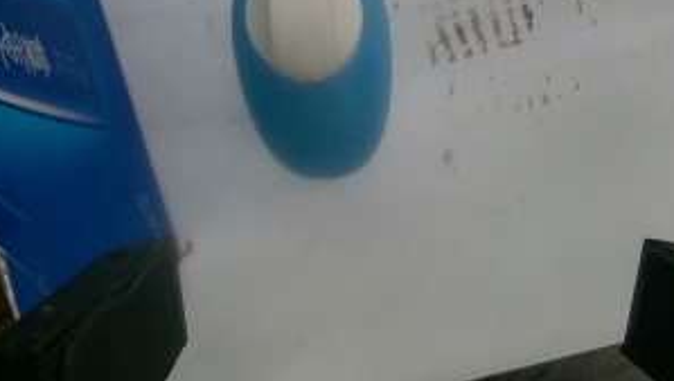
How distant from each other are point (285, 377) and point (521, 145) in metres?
0.233

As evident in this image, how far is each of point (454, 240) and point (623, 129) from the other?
136mm

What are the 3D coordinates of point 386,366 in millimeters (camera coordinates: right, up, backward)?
(36, -128, -347)

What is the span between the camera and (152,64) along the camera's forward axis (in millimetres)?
326

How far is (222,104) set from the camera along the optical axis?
328mm

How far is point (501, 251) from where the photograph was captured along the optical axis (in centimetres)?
33.7

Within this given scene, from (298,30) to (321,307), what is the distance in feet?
0.797

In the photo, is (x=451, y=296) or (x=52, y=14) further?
(x=451, y=296)

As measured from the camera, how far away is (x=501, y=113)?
327 millimetres

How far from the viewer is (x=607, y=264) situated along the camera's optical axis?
0.337 metres

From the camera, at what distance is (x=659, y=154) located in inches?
12.91

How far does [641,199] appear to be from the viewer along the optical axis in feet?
1.088

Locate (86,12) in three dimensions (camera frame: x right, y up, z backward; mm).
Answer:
(-145, 103, -296)

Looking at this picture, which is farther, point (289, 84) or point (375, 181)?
point (375, 181)

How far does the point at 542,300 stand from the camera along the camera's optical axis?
1.116 ft

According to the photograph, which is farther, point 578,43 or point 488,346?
point 488,346

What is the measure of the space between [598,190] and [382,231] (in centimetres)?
15.2

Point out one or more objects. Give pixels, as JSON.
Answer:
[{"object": "bottle", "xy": [314, 120]}]
